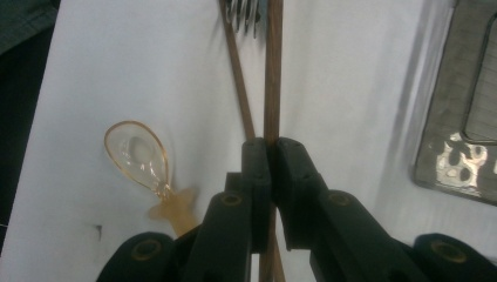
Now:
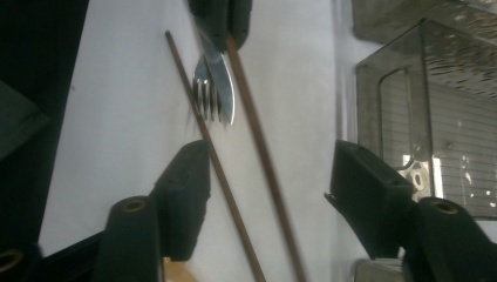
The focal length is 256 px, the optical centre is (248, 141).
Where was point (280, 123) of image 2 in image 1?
[333, 58]
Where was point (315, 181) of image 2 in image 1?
[362, 140]
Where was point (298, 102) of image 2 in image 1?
[362, 34]
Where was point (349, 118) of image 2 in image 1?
[427, 67]
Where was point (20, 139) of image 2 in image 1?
[27, 31]
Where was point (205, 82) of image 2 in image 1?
out of view
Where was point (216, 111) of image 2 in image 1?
[252, 26]
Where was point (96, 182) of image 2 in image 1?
[95, 91]
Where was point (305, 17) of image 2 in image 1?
out of view
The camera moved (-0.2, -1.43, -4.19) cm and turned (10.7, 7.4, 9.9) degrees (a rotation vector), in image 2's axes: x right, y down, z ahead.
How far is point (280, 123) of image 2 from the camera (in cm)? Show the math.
In image 1: (333, 58)
Lens distortion: small
With the camera's turn undone = (333, 58) rotated by (-10.7, -7.4, -9.9) degrees = (285, 100)
Shift in y = 100 − 123 = -23 px
Pixels from centre = 100 − 141 = -41 px
Depth = (focal length × move down − pixels from centre × move ahead) / shift = (256 × (-1.43) − (-41) × (-4.19)) / (-23) = (-366.08 − 171.79) / (-23) = -537.87 / (-23) = 23.4 cm
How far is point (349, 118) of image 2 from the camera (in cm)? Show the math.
In image 1: (427, 67)
Lens distortion: small
With the camera's turn undone = (427, 67) rotated by (-10.7, -7.4, -9.9) degrees = (366, 97)
Shift in y = 97 − 118 = -21 px
Pixels from centre = 97 − 141 = -44 px
Depth = (focal length × move down − pixels from centre × move ahead) / shift = (256 × (-1.43) − (-44) × (-4.19)) / (-21) = (-366.08 − 184.36) / (-21) = -550.44 / (-21) = 26.2 cm
